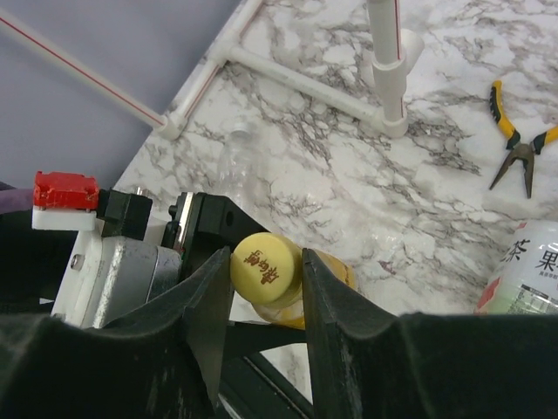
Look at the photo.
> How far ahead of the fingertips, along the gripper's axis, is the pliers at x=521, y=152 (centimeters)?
24.6 centimeters
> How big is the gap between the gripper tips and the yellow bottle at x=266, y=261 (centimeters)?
1.1 centimeters
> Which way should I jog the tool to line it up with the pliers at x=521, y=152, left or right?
right
